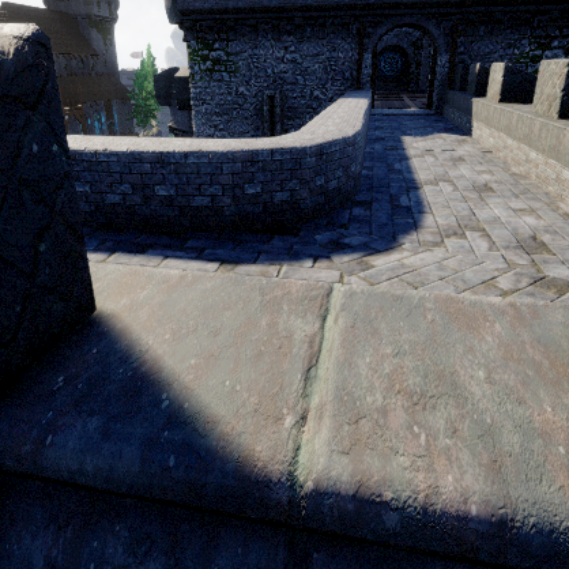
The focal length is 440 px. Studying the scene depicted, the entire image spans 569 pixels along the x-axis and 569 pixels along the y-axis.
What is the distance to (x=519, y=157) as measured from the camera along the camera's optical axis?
8.26m

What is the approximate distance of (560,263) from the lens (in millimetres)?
4488

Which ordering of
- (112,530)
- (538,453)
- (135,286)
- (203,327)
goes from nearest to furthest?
(538,453)
(112,530)
(203,327)
(135,286)

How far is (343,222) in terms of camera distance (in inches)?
225

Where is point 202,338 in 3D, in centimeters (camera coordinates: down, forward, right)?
(17, 152, -28)

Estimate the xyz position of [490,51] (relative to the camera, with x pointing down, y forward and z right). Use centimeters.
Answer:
(-954, 1659, 842)

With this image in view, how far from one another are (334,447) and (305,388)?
214mm

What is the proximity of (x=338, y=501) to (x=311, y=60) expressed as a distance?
19941mm

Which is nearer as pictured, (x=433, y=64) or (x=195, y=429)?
(x=195, y=429)

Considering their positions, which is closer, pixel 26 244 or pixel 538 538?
pixel 538 538

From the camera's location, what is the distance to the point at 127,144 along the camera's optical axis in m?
5.26

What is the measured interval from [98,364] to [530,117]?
8758 millimetres

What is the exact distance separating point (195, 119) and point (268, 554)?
21.5 metres

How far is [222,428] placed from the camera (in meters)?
1.17

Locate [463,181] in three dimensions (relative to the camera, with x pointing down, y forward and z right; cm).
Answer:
(-185, 751, 317)

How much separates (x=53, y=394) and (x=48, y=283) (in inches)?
13.7

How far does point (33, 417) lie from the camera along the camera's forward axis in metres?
1.21

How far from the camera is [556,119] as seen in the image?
7248mm

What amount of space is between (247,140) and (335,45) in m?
15.0

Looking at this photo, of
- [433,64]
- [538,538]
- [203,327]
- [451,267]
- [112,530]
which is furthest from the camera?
[433,64]

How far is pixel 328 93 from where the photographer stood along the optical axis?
18.5m

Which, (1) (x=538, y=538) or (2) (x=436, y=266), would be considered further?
(2) (x=436, y=266)

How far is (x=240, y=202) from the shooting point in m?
5.26
